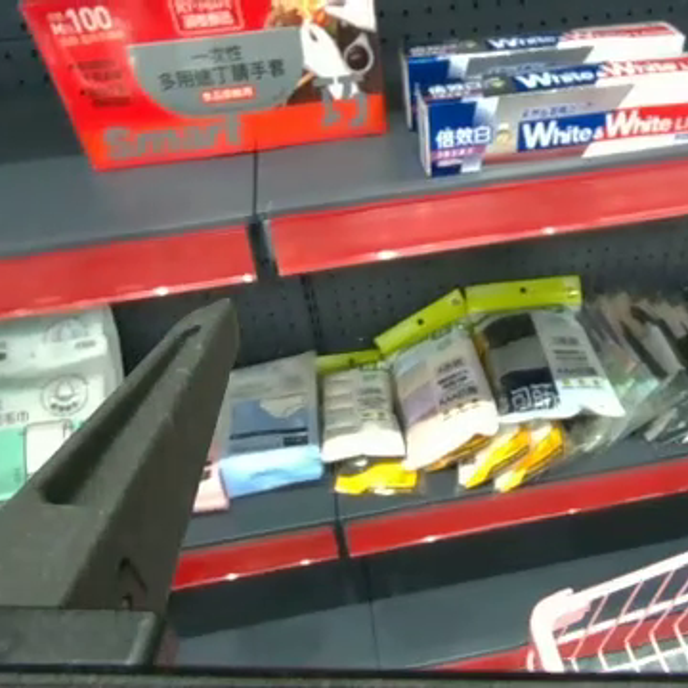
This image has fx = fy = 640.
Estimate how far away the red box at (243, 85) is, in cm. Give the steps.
Real size ≈ 23.5 cm
Edge pixels: (56, 85), (381, 85)
Size in pixels = 381 − 56 = 325 px
Distance = focal length × real size / size in pixels = 640 × 23.5 / 325 = 46.3 cm
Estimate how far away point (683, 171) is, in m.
0.470
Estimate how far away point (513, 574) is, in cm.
107.2
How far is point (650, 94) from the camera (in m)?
0.449
